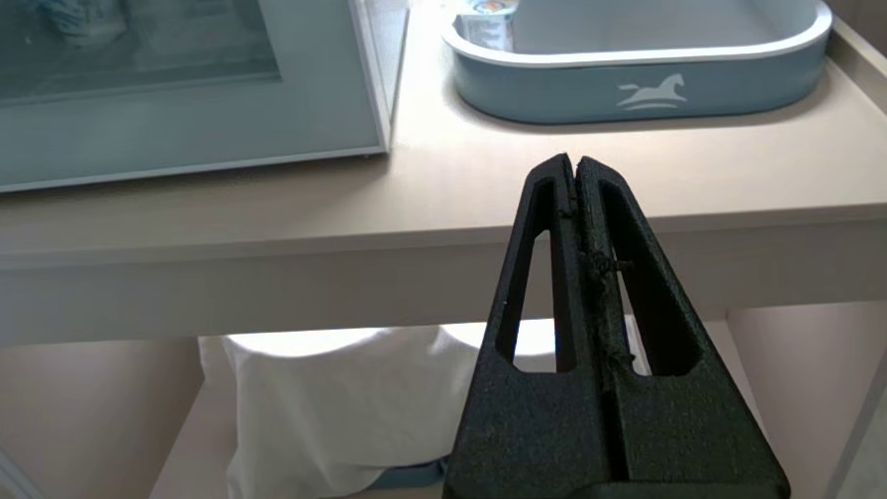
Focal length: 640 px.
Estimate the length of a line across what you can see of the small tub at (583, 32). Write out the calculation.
True size ≈ 32.5 cm
Edges: (446, 40), (831, 19)
Apparent size = √((831 - 446)² + (40 - 19)²) = 386 px
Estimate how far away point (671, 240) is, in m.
0.443
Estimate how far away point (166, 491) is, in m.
0.828
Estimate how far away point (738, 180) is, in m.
0.458
